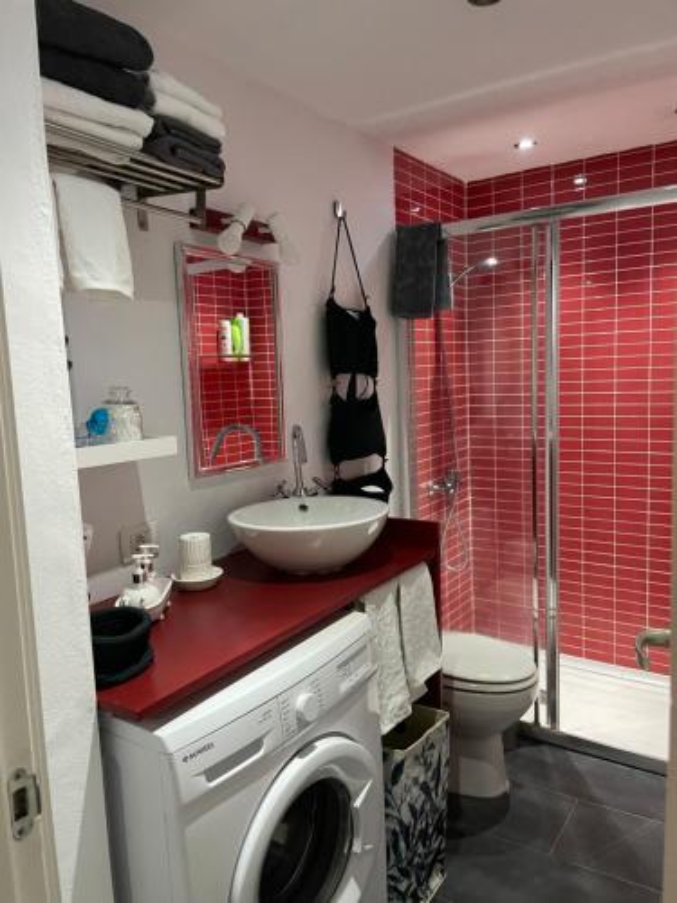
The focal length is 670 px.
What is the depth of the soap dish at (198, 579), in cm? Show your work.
Endpoints: (174, 585), (223, 573)
Physical span ≈ 13.3 cm
Span in pixels = √((223 - 174)² + (585 - 573)²) = 50 px
Distance from the camera = focal length × physical span / span in pixels = 670 × 13.3 / 50 = 178.2 cm
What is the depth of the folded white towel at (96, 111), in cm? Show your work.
Endpoints: (42, 91), (151, 128)
Physical span ≈ 21.6 cm
Span in pixels = √((151 - 42)² + (128 - 91)²) = 115 px
Distance from the camera = focal length × physical span / span in pixels = 670 × 21.6 / 115 = 125.8 cm
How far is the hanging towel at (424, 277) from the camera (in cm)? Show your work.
Endpoints: (421, 223), (420, 319)
Physical span ≈ 38.8 cm
Span in pixels = √((421 - 420)² + (319 - 223)²) = 96 px
Distance from the camera = focal length × physical span / span in pixels = 670 × 38.8 / 96 = 270.8 cm
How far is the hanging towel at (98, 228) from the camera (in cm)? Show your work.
Endpoints: (53, 173), (133, 297)
Physical span ≈ 29.1 cm
Span in pixels = √((133 - 53)² + (297 - 173)²) = 148 px
Distance from the camera = focal length × physical span / span in pixels = 670 × 29.1 / 148 = 131.7 cm
